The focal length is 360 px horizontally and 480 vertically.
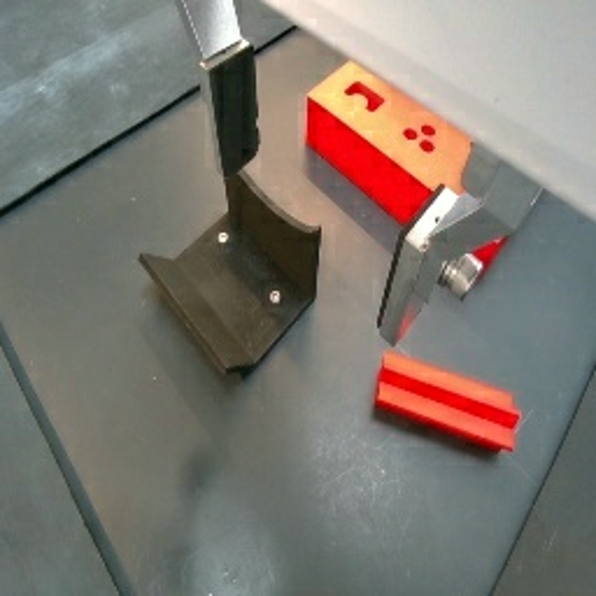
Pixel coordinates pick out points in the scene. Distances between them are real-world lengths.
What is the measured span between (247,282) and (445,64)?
0.29 m

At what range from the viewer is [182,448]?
0.931ft

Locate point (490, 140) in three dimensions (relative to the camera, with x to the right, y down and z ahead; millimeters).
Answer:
(37, -22, 67)

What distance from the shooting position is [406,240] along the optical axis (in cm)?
11.0

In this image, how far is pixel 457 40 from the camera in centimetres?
6.4

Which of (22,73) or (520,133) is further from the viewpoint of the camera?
(22,73)

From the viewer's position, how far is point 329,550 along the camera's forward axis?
0.25 meters

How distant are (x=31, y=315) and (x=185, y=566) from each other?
227 mm

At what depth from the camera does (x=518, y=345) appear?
326 millimetres

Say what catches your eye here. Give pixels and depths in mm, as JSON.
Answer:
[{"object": "red board", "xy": [385, 145], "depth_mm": 365}, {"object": "fixture", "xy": [233, 292], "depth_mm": 339}]

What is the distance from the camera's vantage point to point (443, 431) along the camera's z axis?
11.45 inches

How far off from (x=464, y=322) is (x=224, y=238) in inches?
9.30

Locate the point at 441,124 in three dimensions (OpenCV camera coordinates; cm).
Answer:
(15.8, -13.8, 38.2)

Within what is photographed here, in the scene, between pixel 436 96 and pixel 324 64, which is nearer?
pixel 436 96

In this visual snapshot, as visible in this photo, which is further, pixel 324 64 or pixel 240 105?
pixel 324 64

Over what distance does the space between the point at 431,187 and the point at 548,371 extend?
15.9 centimetres

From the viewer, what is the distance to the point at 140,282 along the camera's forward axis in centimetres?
35.1

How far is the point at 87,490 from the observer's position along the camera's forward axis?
26.9 centimetres
